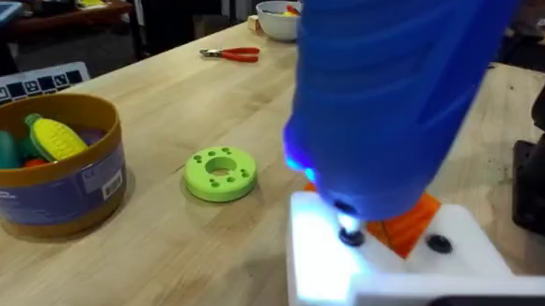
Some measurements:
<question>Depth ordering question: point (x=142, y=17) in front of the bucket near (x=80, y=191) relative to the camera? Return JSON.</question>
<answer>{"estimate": false}</answer>
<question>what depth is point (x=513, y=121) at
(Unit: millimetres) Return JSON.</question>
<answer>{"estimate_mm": 592}</answer>
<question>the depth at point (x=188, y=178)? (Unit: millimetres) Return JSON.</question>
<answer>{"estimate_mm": 400}</answer>
